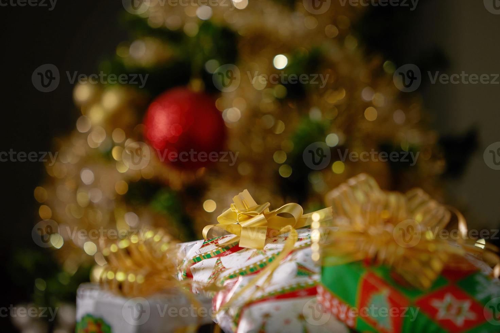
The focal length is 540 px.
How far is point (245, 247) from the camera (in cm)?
29.4
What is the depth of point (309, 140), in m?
0.530
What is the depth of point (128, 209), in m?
0.607
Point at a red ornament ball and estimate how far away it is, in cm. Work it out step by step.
Position in the image: (184, 128)
Edge pixels: (154, 99), (215, 159)
Size in the image = sqrt((215 - 154)^2 + (159 - 99)^2) = 86 px
Physical size: about 8.0 cm
Depth = focal length * physical size / size in the image = 540 * 8.0 / 86 = 50.2 cm
